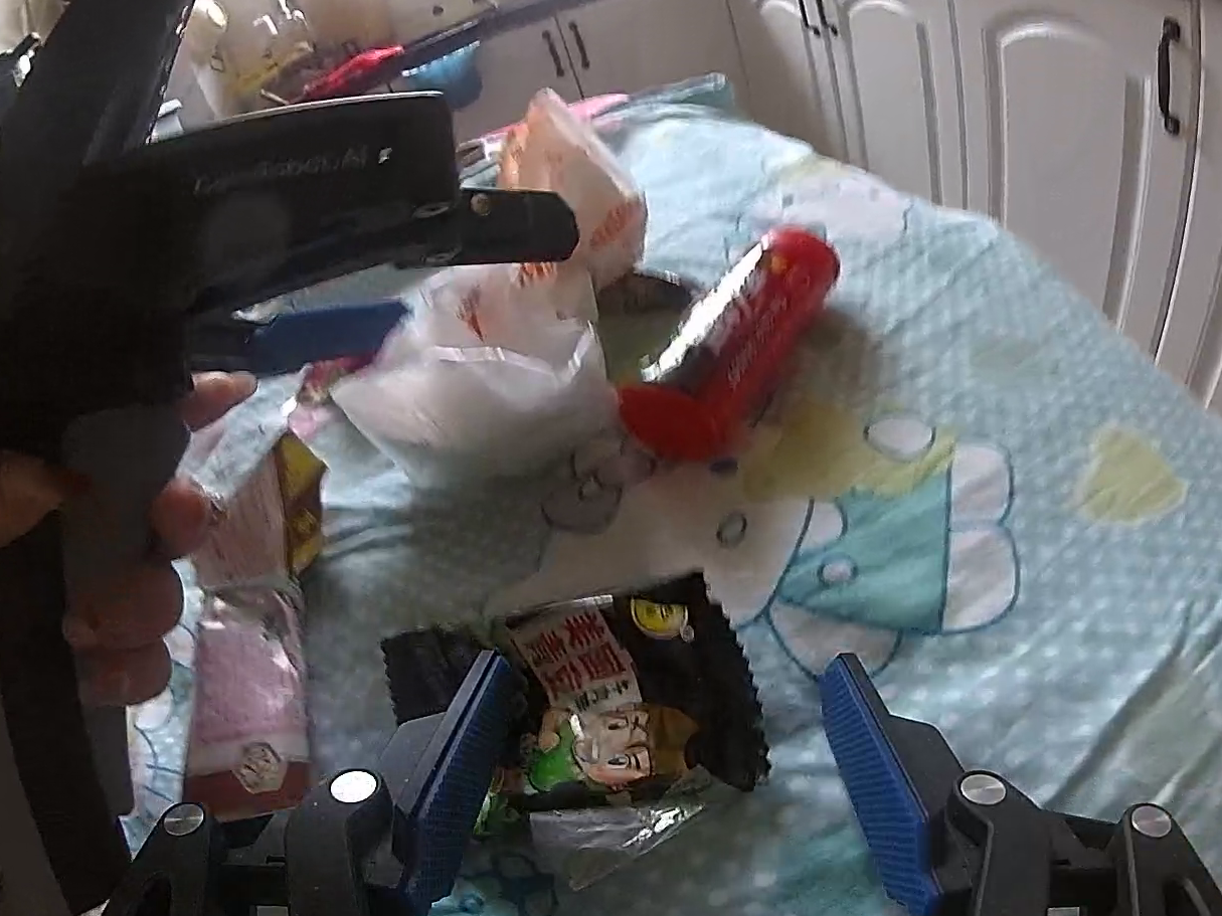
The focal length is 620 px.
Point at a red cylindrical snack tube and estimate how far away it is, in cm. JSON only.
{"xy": [731, 345], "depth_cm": 16.3}
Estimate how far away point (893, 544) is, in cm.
13.7
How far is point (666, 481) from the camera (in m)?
0.167
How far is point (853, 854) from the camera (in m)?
0.096
